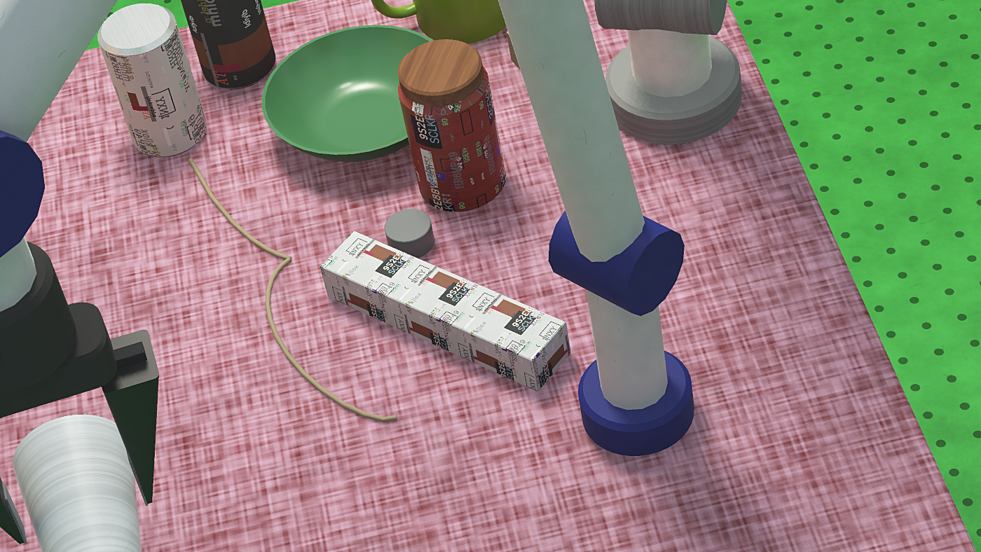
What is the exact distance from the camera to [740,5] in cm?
320.6

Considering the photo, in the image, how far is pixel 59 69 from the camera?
990 mm

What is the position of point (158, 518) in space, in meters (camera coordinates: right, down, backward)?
(-0.243, 0.177, -1.605)

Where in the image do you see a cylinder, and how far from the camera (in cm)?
(410, 232), 174.7 cm

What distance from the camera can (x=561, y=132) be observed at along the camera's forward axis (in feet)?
4.457

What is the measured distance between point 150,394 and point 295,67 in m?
0.824

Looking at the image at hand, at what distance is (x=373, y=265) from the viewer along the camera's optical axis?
170.6 cm

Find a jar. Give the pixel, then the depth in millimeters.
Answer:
(451, 125), 1711 millimeters

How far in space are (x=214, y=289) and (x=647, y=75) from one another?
0.391 metres

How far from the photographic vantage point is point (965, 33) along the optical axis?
3096 millimetres

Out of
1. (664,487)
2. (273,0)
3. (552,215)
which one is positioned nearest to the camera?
(664,487)

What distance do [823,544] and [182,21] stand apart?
2060 mm

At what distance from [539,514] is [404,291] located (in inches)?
8.76

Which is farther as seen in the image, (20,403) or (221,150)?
(221,150)

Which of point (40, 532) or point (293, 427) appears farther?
point (293, 427)

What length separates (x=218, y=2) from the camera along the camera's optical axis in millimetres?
1858

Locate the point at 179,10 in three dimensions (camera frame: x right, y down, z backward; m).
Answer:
(-0.477, -0.407, -3.379)

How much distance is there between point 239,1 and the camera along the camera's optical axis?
6.129 ft

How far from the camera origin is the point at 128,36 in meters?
1.807
